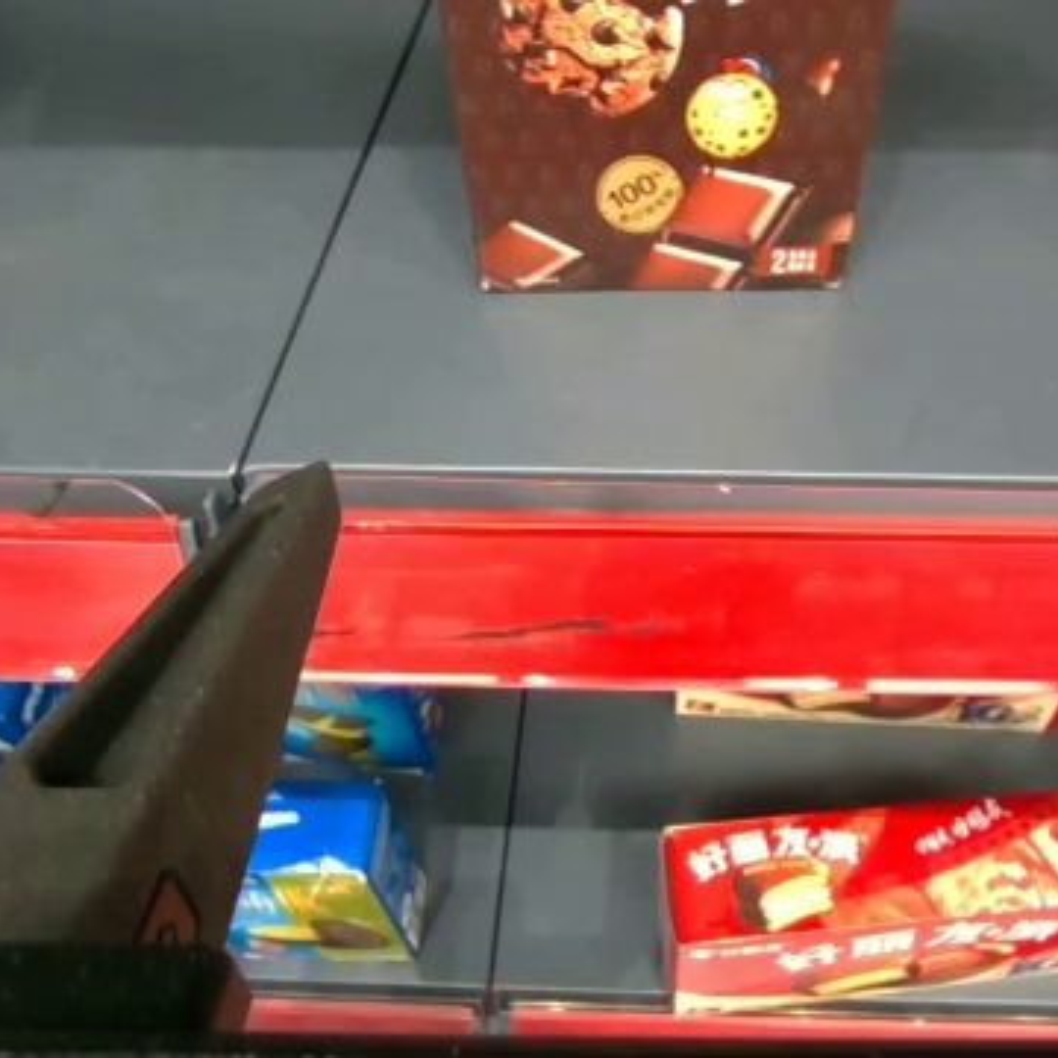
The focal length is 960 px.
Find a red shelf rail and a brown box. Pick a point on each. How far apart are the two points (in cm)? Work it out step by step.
Red shelf rail: at (650, 559), depth: about 20.9 cm
Brown box: at (665, 133), depth: about 21.5 cm
Gap across the image: about 9.6 cm
Depth gap = 21.5 - 20.9 = 0.6 cm
Distance = sqrt(gap across the image^2 + depth gap^2) = sqrt(9.6^2 + 0.6^2) = 9.6 cm
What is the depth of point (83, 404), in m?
0.223
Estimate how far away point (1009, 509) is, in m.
0.204
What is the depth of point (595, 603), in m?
0.215
